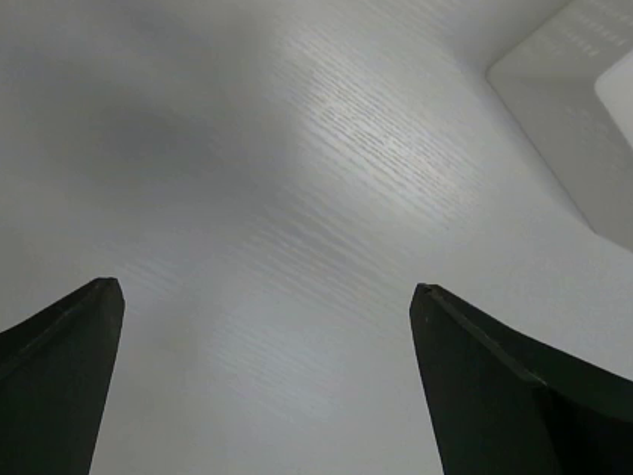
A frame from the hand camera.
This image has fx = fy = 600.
Prompt: Need the farther of pixel (550,65) and pixel (514,288) from the camera.
Response: Pixel (514,288).

Prompt: Does pixel (422,453) lie farther from the camera than pixel (378,159)?
Response: Yes.

Prompt: Is it more than 220 mm from the camera to pixel (108,447)?
Response: Yes.

Prompt: Is pixel (228,214) less than 100 mm from the camera?
Response: No.

